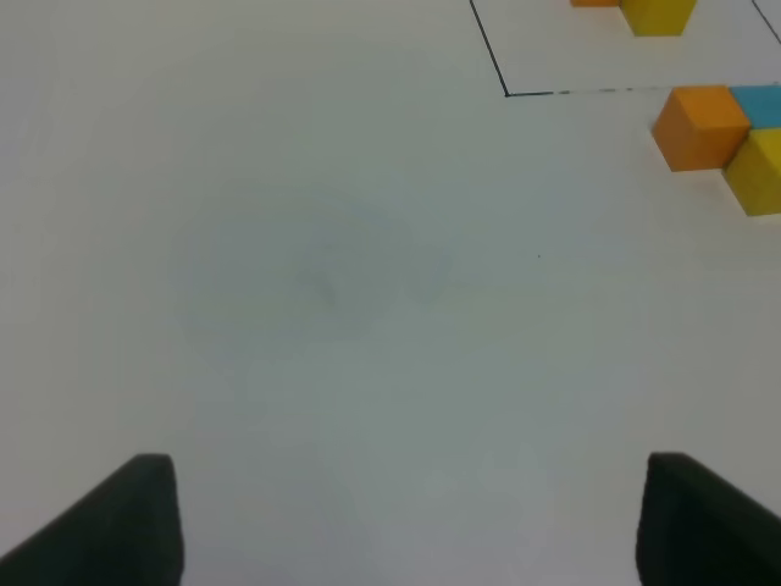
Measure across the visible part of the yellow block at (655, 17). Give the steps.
Physical size ≈ 4.6 cm
Opposite edges: (626, 17), (688, 17)
Size in pixels = 688 - 626 = 62 px
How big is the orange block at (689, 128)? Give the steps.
Physical size ≈ 6.2 cm
Opposite edges: (653, 130), (749, 126)
Size in pixels = √((749 - 653)² + (130 - 126)²) = 96 px
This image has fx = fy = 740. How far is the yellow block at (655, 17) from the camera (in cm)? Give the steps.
Distance = focal length · physical size / size in pixels = 740 · 4.6 / 62 = 54.9 cm
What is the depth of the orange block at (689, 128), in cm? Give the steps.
Distance = focal length · physical size / size in pixels = 740 · 6.2 / 96 = 47.8 cm
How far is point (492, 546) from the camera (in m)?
0.334
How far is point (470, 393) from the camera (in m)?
0.381
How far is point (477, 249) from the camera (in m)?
0.441
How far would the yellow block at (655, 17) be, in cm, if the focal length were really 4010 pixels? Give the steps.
Distance = focal length · physical size / size in pixels = 4010 · 4.6 / 62 = 297.5 cm
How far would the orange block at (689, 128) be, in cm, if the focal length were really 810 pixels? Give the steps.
Distance = focal length · physical size / size in pixels = 810 · 6.2 / 96 = 52.3 cm
